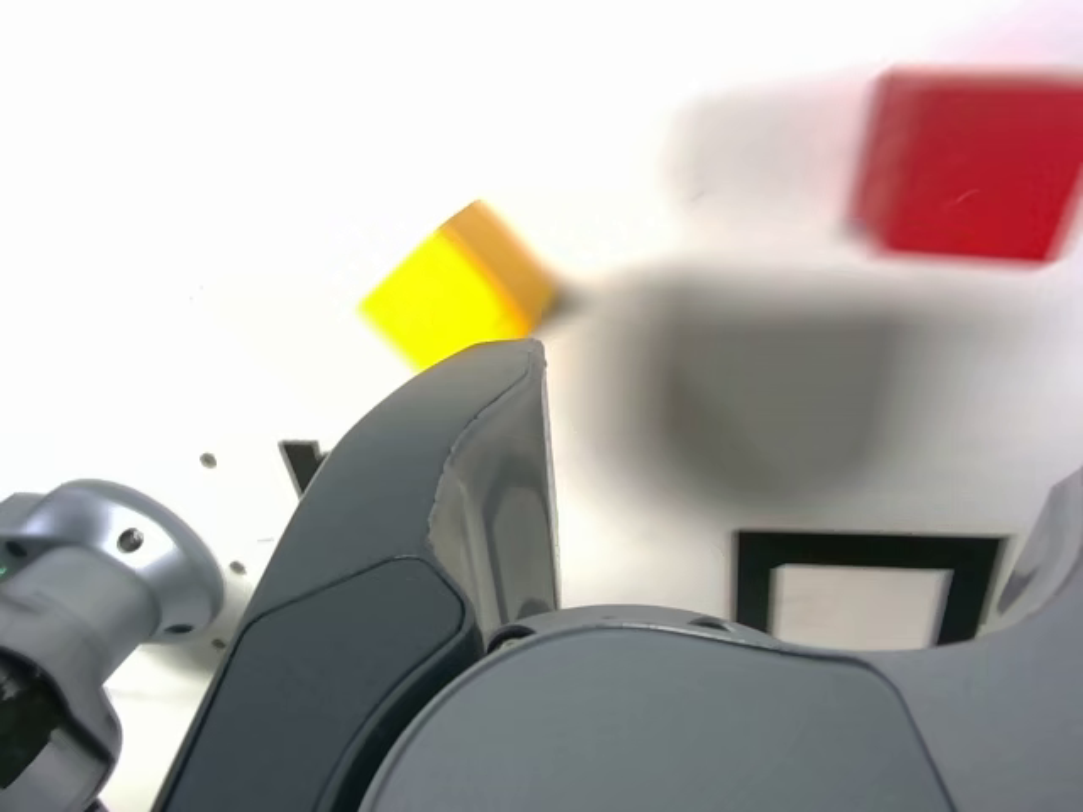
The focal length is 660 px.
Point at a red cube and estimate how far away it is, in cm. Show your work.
Position in the image: (970, 161)
Endpoints: (963, 258), (972, 71)
Apparent span = sqrt((972 - 963)^2 + (258 - 71)^2) = 187 px
Physical span: about 4.1 cm
Distance from the camera = focal length * physical span / apparent span = 660 * 4.1 / 187 = 14.5 cm
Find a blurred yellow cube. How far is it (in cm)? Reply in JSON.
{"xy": [454, 291], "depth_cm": 19.1}
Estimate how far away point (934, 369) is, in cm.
21.4
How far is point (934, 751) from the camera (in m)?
0.05
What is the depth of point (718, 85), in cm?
18.7
